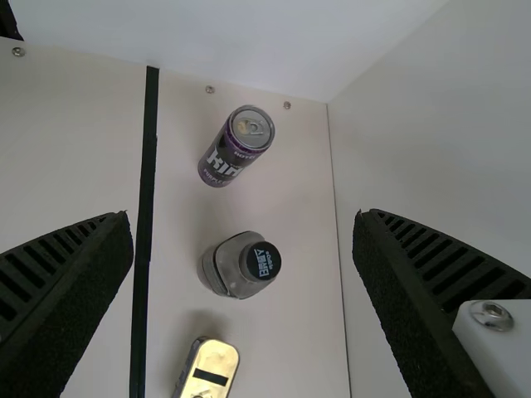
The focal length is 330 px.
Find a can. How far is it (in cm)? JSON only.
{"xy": [246, 136], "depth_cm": 36.0}
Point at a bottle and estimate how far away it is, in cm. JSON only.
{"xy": [236, 269], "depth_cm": 33.1}
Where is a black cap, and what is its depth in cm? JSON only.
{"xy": [262, 261], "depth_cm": 31.7}
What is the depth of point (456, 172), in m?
0.369
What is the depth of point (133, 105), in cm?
46.9
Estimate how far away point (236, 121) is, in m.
0.360
